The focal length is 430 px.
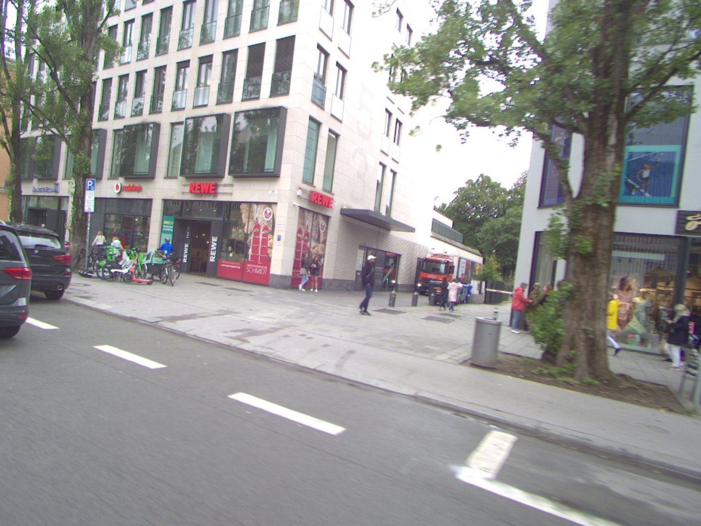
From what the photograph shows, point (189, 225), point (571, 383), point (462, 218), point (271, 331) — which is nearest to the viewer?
point (571, 383)

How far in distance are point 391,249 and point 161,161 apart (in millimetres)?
16110

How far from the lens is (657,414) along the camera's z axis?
627 centimetres

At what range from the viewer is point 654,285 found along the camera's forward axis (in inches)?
794

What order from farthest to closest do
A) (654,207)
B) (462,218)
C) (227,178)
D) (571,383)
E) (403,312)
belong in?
(462,218) > (227,178) > (403,312) > (654,207) > (571,383)

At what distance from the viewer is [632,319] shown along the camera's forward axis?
1438 centimetres

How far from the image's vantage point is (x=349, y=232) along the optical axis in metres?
25.7

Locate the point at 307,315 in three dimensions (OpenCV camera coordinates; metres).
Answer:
(-1.26, 1.46, 12.45)

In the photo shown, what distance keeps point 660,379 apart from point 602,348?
7.36 feet

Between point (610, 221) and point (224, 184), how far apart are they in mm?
18584

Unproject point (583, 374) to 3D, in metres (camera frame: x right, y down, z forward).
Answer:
(4.10, 1.90, 7.81)

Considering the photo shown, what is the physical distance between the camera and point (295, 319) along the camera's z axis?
11311mm

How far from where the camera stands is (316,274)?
2149 cm

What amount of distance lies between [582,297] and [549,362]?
1364mm

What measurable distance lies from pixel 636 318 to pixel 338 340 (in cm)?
1070

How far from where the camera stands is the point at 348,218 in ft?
83.3

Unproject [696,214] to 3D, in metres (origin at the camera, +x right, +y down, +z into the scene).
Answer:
(10.03, -1.36, 13.13)

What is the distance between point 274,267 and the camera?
20.4m

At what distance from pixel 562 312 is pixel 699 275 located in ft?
52.0

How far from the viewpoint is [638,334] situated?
45.9 ft

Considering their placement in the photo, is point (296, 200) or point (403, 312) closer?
point (403, 312)

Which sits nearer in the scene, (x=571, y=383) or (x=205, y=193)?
(x=571, y=383)

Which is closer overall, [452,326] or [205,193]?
[452,326]
